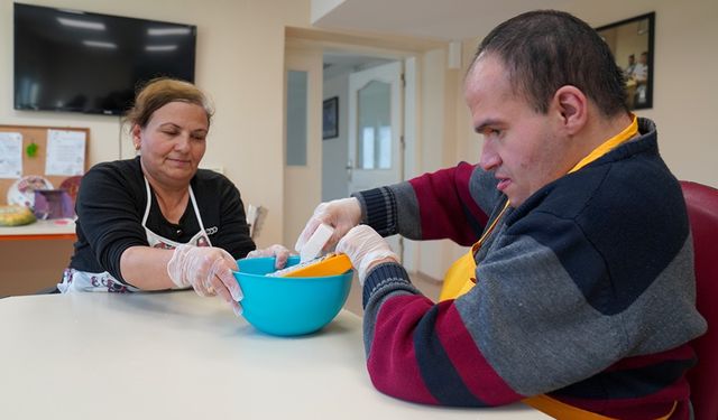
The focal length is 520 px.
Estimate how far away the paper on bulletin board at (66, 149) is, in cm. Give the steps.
Edges: (65, 129), (65, 176)
Actual size: about 27.9 cm
Size in pixels = 176 - 129 = 47 px
Distance from the camera = focal length * actual size / size in pixels = 520 * 27.9 / 47 = 308.7 cm
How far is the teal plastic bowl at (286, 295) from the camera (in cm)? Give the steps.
Edges: (233, 274), (348, 296)
Actual size: about 19.4 cm
Size in pixels = sqrt((348 - 233)^2 + (296 - 274)^2) = 117 px
Distance from the camera = focal length * actual size / size in pixels = 520 * 19.4 / 117 = 86.2 cm
